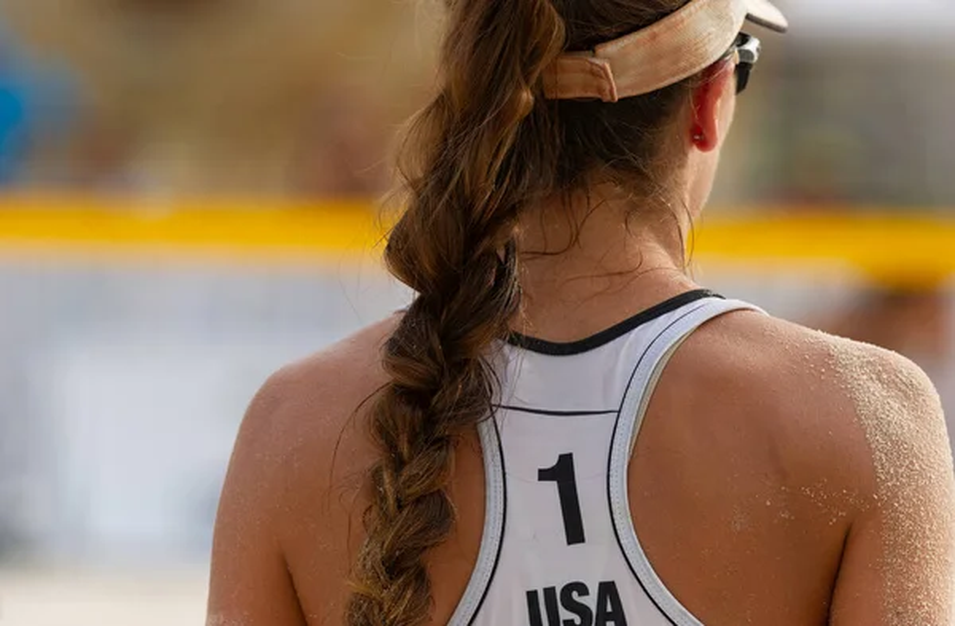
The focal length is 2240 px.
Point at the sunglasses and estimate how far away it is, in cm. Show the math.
Position in the image: (745, 58)
Opposite edges: (740, 93), (748, 35)
Apparent size = sqrt((748 - 740)^2 + (93 - 35)^2) = 59 px
Physical size ≈ 3.8 cm
Distance from the camera = focal length * physical size / apparent size = 2240 * 3.8 / 59 = 144.3 cm
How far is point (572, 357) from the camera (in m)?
1.384
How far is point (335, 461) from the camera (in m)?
1.412
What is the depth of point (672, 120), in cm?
142.5
